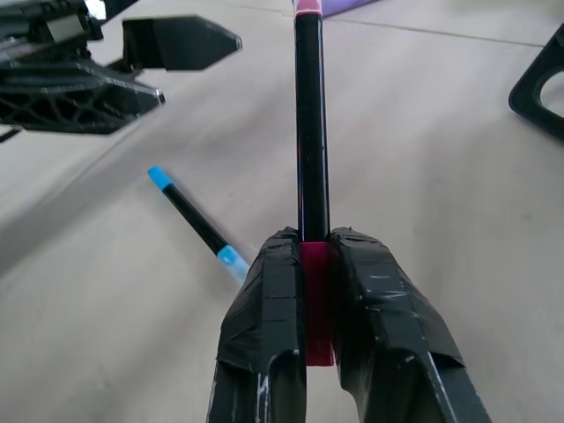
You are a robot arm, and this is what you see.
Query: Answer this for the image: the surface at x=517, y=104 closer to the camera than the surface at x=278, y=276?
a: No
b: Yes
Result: a
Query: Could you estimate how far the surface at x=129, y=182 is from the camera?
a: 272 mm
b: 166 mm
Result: a
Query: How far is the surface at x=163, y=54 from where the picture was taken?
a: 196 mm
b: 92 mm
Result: a
